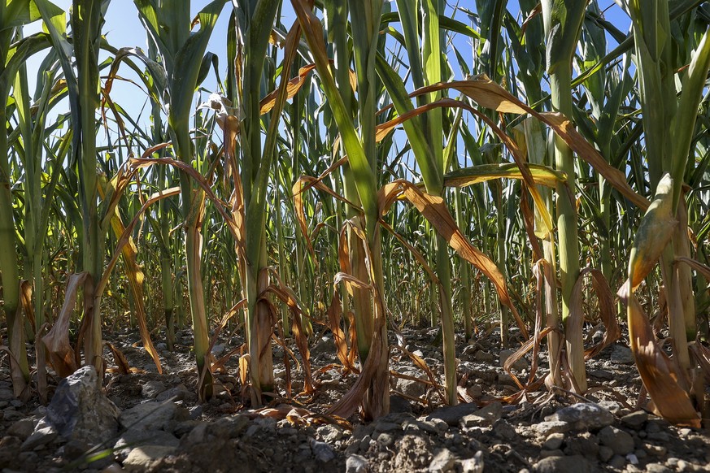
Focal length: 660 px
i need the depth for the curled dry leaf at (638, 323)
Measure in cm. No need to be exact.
72 centimetres
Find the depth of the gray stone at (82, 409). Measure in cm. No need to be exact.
80 centimetres
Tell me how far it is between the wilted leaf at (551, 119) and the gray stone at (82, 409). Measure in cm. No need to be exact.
66 centimetres
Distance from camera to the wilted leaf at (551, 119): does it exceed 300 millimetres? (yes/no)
yes
